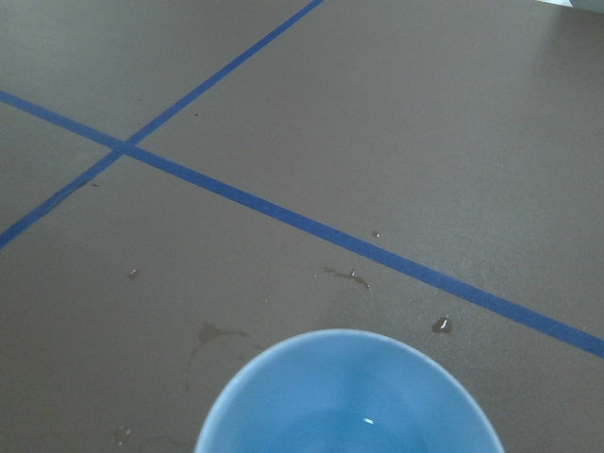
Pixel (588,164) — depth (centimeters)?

29.5 cm

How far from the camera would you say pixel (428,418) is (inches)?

5.1 in

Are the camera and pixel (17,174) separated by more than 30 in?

no

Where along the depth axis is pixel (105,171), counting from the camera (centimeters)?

29.8 cm

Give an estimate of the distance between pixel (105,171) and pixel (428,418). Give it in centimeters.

25.9 cm

